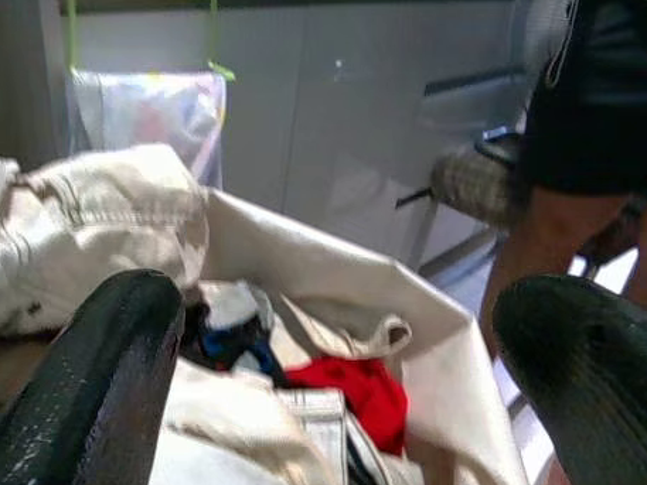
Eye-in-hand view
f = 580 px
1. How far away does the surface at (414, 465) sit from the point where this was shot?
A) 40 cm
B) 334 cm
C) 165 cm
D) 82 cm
A
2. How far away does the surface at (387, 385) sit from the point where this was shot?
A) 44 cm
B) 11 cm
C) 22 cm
A
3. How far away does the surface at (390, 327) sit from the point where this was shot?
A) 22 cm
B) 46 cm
B
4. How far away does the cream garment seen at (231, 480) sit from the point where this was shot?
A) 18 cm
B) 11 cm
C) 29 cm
C
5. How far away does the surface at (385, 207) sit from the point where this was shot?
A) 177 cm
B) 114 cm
B
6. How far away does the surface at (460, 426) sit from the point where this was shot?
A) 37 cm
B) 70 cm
A
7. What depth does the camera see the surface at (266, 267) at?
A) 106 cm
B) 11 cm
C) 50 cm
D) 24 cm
C
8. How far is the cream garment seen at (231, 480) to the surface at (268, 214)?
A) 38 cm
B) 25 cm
B
